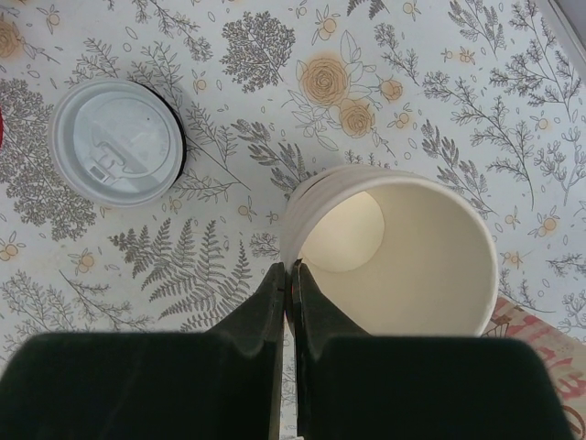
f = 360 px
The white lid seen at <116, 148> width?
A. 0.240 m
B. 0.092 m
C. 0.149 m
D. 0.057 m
B
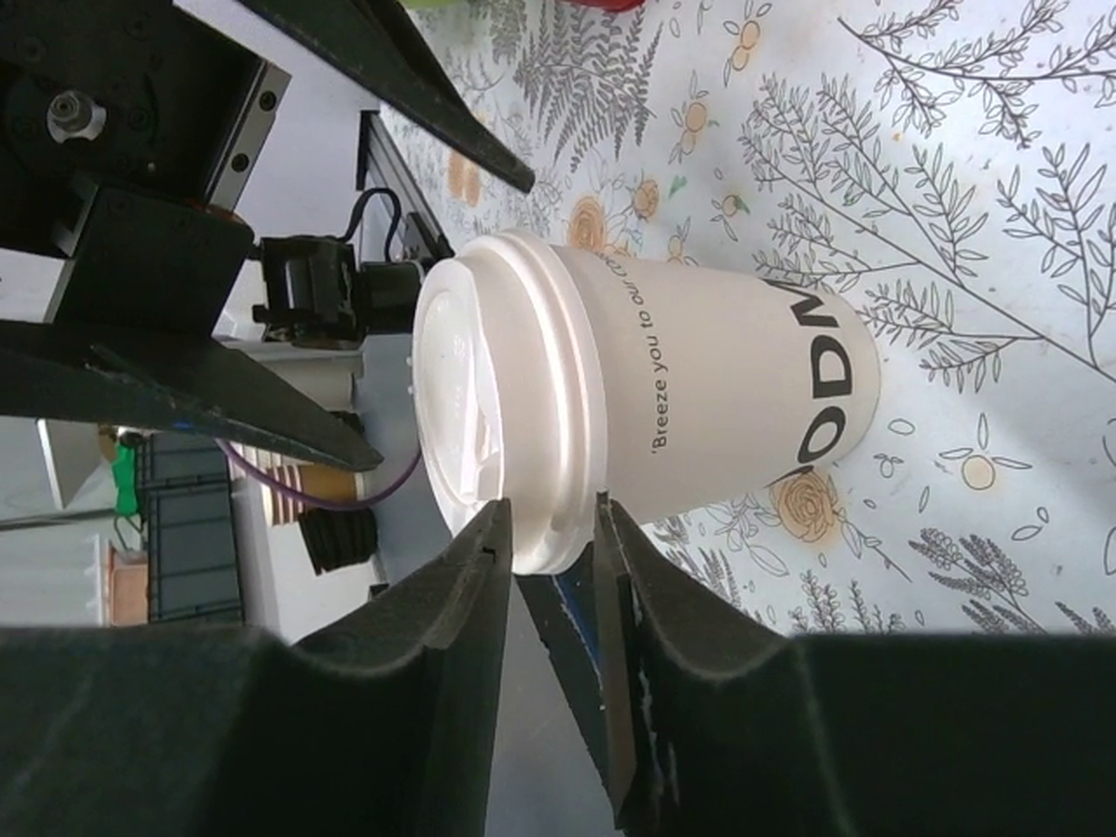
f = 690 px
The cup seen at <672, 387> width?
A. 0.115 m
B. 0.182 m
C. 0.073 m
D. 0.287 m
C
